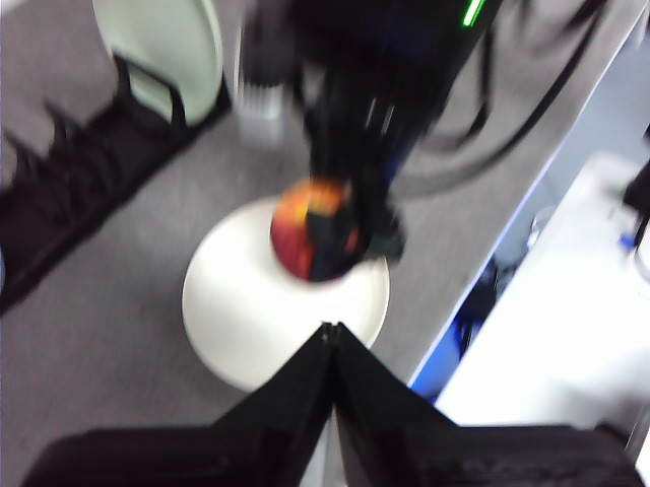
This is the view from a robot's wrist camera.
Input: How much distance lies between the plate near <254, 316> and the spot at <252, 200>, point to point? Round it.
Output: 6in
Input: How much distance lies between the spot at <532, 375> and the spot at <454, 276>, point to point? Round it.
Output: 5in
Input: How much distance lies between the spot at <63, 82> and the spot at <449, 257>, point to point? Round it.
Output: 22in
Input: How much distance lies between the spot at <238, 146> and the spot at <228, 277>, point to point? Round it.
Output: 7in
Input: From the camera, how far is the plate near <254, 316>? Round it.
Output: 18in
Input: Along the viewing direction, how far away is the spot at <63, 82>? Round it.
Output: 25in
